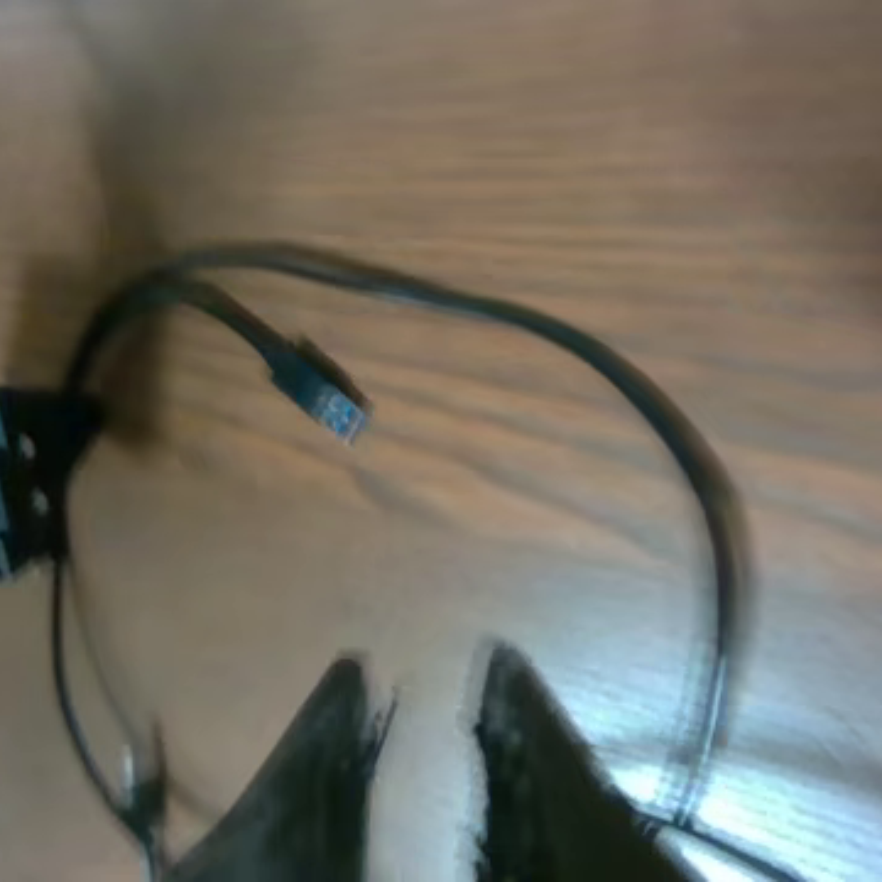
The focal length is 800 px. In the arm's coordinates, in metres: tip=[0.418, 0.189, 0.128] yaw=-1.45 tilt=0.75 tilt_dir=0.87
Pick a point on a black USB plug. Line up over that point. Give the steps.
Black USB plug: at (312, 380)
Going straight down, the gripper lands at: (683, 612)
Offset right in the image ≈ -0.121 m
Offset up in the image ≈ 0.070 m
Image right, in the arm's axes = (cos(yaw), sin(yaw)) = (cos(-1.45), sin(-1.45)) = (0.121, -0.993)
Image up, in the arm's axes = (-sin(yaw), cos(yaw)) = (0.993, 0.121)
Move = offset right · image right + offset up · image up = -0.121 · (0.121, -0.993) + 0.070 · (0.993, 0.121) = (0.055, 0.129) m
Target = tip + move = (0.418, 0.189) + (0.055, 0.129) = (0.473, 0.318) m
Distance to move = √(0.055² + 0.129²) = 0.140 m
Lined up before the move (within 0.02 m)? 0.140 ≥ 0.02, so no
